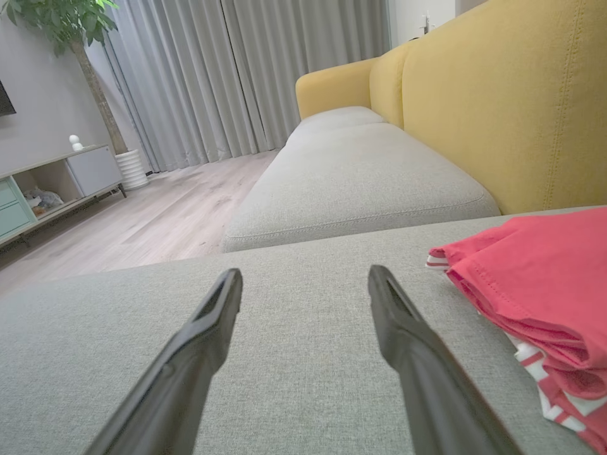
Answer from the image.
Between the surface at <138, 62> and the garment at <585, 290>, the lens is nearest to the garment at <585, 290>.
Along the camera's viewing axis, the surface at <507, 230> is 0.25 m out.
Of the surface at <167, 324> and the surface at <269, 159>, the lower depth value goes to the surface at <167, 324>.
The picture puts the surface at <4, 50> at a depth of 2.30 m.
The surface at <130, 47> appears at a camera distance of 3.39 m.
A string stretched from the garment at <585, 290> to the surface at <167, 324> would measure 0.33 m.
